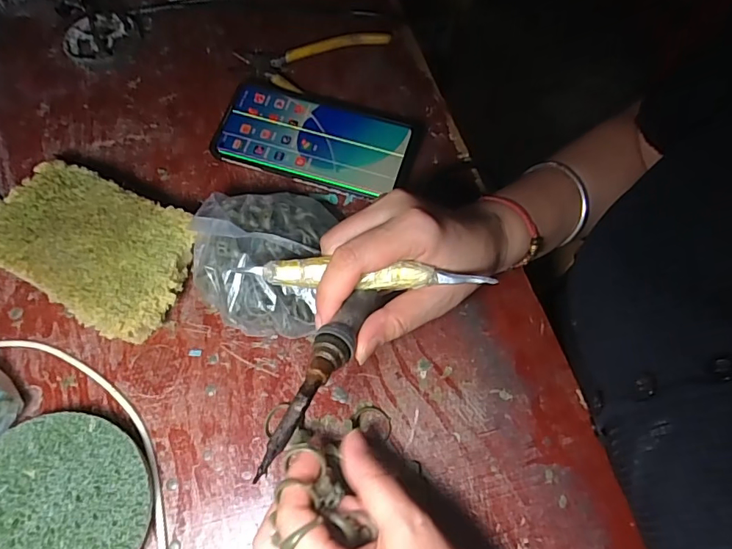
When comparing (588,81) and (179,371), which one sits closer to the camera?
(179,371)

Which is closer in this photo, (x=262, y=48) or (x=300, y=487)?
(x=300, y=487)

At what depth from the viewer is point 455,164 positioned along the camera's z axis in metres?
0.420

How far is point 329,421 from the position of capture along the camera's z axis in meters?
0.321

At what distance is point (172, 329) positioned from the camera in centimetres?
34.8

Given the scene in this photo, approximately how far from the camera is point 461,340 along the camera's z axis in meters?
0.350

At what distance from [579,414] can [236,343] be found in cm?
24.0

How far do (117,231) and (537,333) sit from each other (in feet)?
0.996

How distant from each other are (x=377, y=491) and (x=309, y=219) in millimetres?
186

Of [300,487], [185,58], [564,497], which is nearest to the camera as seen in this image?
[300,487]

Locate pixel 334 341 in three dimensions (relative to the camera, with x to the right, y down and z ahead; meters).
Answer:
(-0.016, 0.035, 0.253)

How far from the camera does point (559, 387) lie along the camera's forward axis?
0.336 meters

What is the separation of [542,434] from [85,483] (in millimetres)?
281

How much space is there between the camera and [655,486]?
21.0 centimetres

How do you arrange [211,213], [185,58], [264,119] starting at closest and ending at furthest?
[211,213]
[264,119]
[185,58]

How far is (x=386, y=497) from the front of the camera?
252mm

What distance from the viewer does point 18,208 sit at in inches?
13.52

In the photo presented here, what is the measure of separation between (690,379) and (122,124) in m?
0.453

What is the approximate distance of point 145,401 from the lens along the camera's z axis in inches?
12.79

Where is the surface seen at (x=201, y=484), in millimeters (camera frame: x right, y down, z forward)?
(-102, 131, 304)

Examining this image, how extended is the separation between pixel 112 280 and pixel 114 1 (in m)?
0.359

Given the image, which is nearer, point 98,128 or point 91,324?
point 91,324

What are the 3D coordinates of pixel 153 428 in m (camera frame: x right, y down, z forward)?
(-0.138, 0.100, 0.318)
